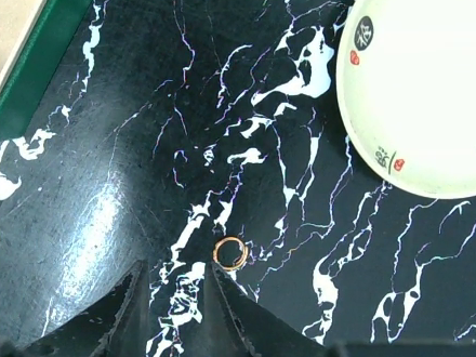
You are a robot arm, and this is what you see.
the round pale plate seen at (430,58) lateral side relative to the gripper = Right
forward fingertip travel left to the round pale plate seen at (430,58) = 15.1 centimeters
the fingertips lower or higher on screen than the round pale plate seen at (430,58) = Lower
